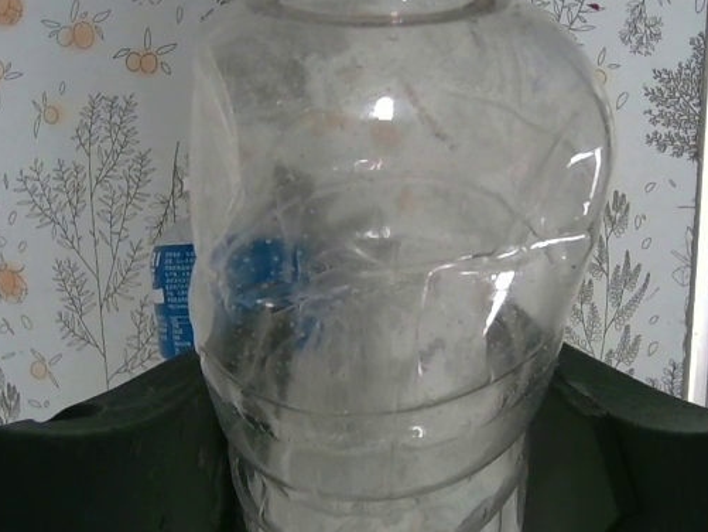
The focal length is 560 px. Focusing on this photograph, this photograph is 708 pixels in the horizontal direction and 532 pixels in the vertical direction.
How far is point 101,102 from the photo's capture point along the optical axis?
0.276 metres

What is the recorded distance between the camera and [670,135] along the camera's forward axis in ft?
0.760

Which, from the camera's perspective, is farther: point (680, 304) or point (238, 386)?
point (680, 304)

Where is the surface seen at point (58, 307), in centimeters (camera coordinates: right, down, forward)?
(-15.3, 2.1, 29.5)

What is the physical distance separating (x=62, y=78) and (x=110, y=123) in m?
0.034

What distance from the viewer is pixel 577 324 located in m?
0.250

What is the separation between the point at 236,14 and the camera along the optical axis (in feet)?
0.868

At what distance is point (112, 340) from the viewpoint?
29.3cm

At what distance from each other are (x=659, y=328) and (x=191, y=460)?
8.99 inches

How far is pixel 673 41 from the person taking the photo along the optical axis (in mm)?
226

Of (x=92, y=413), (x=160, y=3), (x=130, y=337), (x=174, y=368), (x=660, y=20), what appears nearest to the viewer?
(x=92, y=413)

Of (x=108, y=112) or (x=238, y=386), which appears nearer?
(x=238, y=386)

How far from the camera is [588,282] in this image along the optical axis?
246 mm

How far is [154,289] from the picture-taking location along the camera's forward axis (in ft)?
0.730

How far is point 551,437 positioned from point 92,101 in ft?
0.892

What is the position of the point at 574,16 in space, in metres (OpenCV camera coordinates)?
(0.097, -0.110, 0.232)

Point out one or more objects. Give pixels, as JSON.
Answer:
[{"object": "plain clear bottle", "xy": [390, 238]}]

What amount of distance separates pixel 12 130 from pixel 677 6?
1.059 ft
